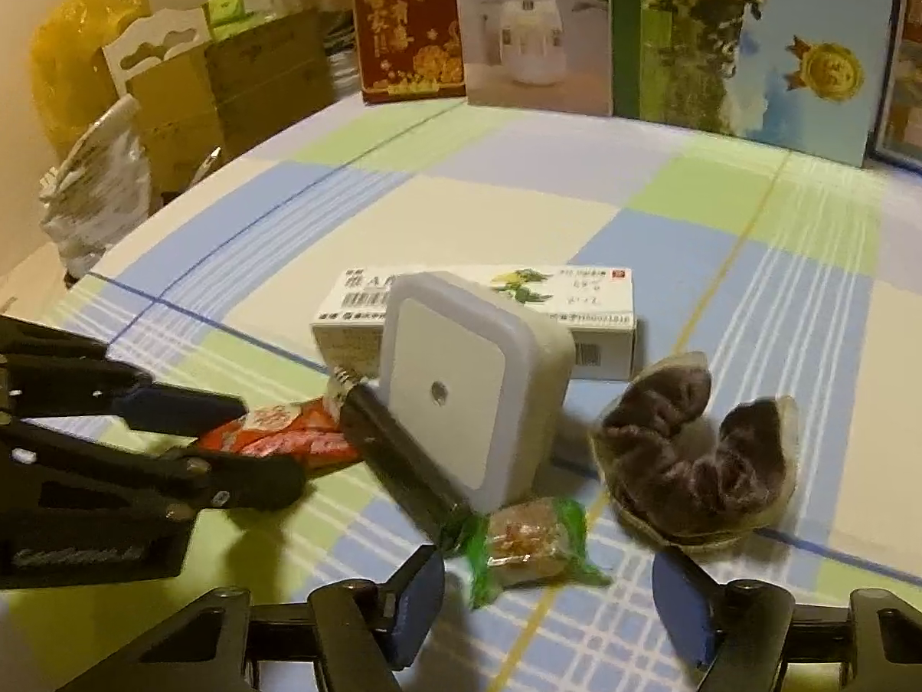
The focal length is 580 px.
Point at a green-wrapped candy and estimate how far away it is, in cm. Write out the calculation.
Location: (526, 542)
Opposite edges: (468, 560), (586, 539)
Apparent span = sqrt((586 - 468)**2 + (560 - 539)**2) = 120 px
Real span ~ 3.6 cm
Distance from the camera = focal length * real span / apparent span = 580 * 3.6 / 120 = 17.4 cm
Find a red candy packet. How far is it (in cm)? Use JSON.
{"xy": [281, 439], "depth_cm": 19.1}
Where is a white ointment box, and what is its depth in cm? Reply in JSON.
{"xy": [595, 320], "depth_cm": 20.3}
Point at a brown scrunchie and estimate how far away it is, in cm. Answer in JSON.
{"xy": [698, 467], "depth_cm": 15.5}
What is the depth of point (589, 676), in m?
0.145
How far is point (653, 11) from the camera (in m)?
0.336
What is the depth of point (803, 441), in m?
0.194
